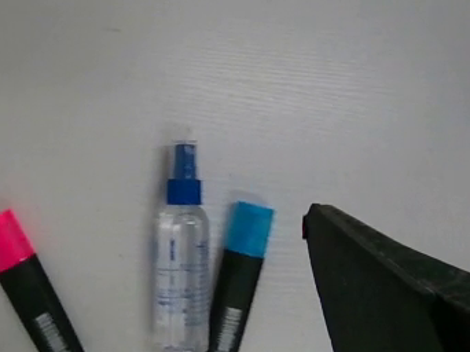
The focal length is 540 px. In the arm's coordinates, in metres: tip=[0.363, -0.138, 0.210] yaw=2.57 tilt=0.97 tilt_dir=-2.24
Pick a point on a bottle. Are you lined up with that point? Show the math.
Bottle: at (182, 279)
Going straight down, the gripper lands at: (116, 203)
Gap right in the picture ≈ 0.040 m
Gap up in the picture ≈ -0.047 m
Picture right, in the arm's axes = (cos(yaw), sin(yaw)) = (cos(2.57), sin(2.57)) = (-0.841, 0.541)
Picture up, in the arm's axes = (-sin(yaw), cos(yaw)) = (-0.541, -0.841)
Move = gap right · picture right + gap up · picture up = 0.040 · (-0.841, 0.541) + (-0.047) · (-0.541, -0.841) = (-0.008, 0.061) m
Target = tip + move = (0.363, -0.138) + (-0.008, 0.061) = (0.355, -0.077) m
Distance to move = √((-0.008)² + 0.061²) = 0.062 m
Lined up (within 0.02 m)? 0.062 ≥ 0.02, so no
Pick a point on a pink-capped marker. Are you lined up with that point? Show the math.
Pink-capped marker: at (11, 252)
Going straight down, the gripper lands at: (116, 203)
Gap right in the picture ≈ -0.065 m
Gap up in the picture ≈ -0.029 m
Picture right, in the arm's axes = (cos(yaw), sin(yaw)) = (cos(2.57), sin(2.57)) = (-0.841, 0.541)
Picture up, in the arm's axes = (-sin(yaw), cos(yaw)) = (-0.541, -0.841)
Move = gap right · picture right + gap up · picture up = -0.065 · (-0.841, 0.541) + (-0.029) · (-0.541, -0.841) = (0.070, -0.011) m
Target = tip + move = (0.363, -0.138) + (0.070, -0.011) = (0.433, -0.149) m
Distance to move = √(0.070² + (-0.011)²) = 0.071 m
Lined up (within 0.02 m)? 0.071 ≥ 0.02, so no
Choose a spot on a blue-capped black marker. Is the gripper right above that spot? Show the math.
Blue-capped black marker: at (249, 230)
Going straight down, the gripper lands at: (116, 203)
Gap right in the picture ≈ 0.084 m
Gap up in the picture ≈ -0.017 m
Picture right, in the arm's axes = (cos(yaw), sin(yaw)) = (cos(2.57), sin(2.57)) = (-0.841, 0.541)
Picture up, in the arm's axes = (-sin(yaw), cos(yaw)) = (-0.541, -0.841)
Move = gap right · picture right + gap up · picture up = 0.084 · (-0.841, 0.541) + (-0.017) · (-0.541, -0.841) = (-0.061, 0.060) m
Target = tip + move = (0.363, -0.138) + (-0.061, 0.060) = (0.302, -0.078) m
Distance to move = √((-0.061)² + 0.060²) = 0.086 m
Lined up (within 0.02 m)? 0.086 ≥ 0.02, so no
